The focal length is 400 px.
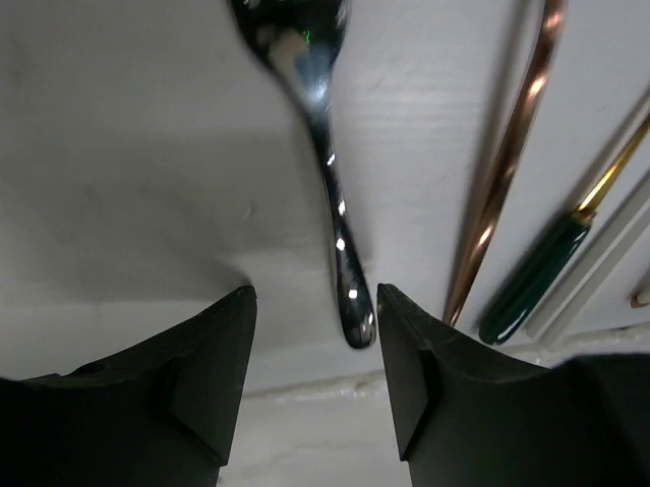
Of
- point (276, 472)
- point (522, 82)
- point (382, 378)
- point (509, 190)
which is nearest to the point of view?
point (522, 82)

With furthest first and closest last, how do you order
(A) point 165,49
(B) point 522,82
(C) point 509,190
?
(C) point 509,190
(B) point 522,82
(A) point 165,49

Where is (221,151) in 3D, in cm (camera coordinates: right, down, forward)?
(-2.8, -2.5, 10.8)

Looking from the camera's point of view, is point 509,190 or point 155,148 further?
point 509,190

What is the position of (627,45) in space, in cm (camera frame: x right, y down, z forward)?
(8.5, -5.6, 11.2)

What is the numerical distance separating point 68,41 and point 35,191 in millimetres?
42

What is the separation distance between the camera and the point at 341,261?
144mm

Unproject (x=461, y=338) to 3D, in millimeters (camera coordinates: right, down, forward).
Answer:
(32, 22, 91)

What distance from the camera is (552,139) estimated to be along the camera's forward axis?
129mm

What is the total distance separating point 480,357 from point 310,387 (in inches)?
5.67

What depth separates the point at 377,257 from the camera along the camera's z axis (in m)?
0.150

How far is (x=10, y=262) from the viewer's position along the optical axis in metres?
0.117

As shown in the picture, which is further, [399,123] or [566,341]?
[566,341]

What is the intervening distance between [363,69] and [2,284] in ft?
0.409

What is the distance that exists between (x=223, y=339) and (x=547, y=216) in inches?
5.11

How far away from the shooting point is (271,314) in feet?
0.523

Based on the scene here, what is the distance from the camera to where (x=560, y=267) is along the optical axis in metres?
0.165

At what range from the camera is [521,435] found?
4.6cm

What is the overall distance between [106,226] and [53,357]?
7.1 centimetres

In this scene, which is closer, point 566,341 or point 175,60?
point 175,60

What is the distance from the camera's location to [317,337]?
17.7 cm

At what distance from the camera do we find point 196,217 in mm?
120

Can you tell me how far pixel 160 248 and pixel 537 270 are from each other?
15.0cm
